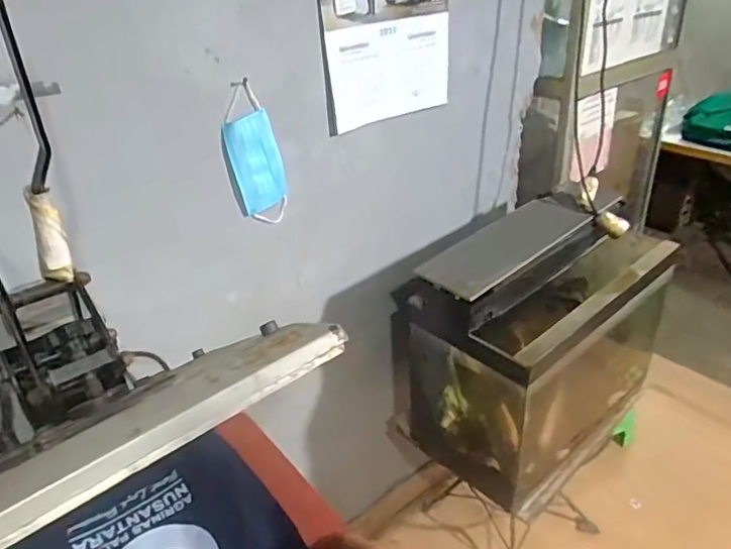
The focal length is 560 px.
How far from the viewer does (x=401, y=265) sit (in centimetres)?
167.7

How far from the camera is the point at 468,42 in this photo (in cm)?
133.3

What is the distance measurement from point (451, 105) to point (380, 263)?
0.419 metres

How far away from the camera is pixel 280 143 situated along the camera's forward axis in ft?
3.479

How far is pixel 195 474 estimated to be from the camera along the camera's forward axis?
756 millimetres

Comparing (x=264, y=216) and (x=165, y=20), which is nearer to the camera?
(x=165, y=20)

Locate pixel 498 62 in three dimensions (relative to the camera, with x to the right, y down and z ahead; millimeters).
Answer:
(325, -521, 1371)

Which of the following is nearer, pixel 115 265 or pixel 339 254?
pixel 115 265

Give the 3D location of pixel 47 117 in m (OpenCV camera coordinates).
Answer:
(-0.455, -0.225, 0.802)

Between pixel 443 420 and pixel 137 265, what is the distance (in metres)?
0.745

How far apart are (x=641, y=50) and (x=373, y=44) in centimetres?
97.3

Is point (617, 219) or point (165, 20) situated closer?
point (165, 20)

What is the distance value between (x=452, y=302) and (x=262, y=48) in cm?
57.9

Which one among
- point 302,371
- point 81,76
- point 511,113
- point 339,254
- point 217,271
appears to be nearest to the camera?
point 302,371

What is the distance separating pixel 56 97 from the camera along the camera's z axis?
2.627 feet

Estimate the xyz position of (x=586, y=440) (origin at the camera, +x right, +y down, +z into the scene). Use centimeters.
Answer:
(56.7, 42.7, 143.7)

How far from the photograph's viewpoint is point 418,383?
1312 millimetres

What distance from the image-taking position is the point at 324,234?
1.213 meters

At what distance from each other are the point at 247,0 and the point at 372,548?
824mm

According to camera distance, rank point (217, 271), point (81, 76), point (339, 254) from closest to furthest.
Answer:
point (81, 76) < point (217, 271) < point (339, 254)

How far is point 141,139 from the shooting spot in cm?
88.9

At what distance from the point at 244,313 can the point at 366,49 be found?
56.3 cm

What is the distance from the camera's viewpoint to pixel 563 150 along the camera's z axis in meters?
1.542
